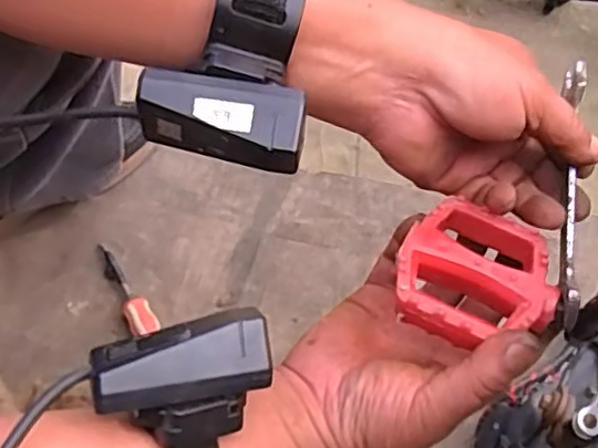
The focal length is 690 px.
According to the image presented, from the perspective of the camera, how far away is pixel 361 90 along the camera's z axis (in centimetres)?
31.7

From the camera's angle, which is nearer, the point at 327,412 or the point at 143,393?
the point at 143,393

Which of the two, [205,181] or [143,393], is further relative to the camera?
[205,181]

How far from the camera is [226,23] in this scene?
29.7 cm

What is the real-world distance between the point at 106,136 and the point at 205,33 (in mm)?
350

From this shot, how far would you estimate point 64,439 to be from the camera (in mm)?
285

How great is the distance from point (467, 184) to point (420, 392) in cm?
11.8

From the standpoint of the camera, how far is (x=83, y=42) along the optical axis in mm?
319

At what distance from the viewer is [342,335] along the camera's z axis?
0.355m

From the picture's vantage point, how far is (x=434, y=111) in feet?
1.042

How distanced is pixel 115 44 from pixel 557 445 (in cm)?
47.4

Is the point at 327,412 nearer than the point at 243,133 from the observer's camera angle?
No

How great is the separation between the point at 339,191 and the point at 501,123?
44.3 centimetres

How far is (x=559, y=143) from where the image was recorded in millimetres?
330

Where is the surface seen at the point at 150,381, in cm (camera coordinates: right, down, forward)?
(-5.7, 6.2, 28.4)

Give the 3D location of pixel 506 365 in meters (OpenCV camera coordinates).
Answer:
(0.092, 0.063, 0.293)

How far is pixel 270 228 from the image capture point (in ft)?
2.474

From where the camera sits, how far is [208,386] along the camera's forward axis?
0.291 m

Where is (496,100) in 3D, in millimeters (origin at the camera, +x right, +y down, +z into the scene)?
(92, -58, 308)

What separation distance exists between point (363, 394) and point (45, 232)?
0.555m

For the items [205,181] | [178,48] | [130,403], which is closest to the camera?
[130,403]

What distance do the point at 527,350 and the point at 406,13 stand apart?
160 millimetres

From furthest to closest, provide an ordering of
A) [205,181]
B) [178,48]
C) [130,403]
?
[205,181] > [178,48] > [130,403]
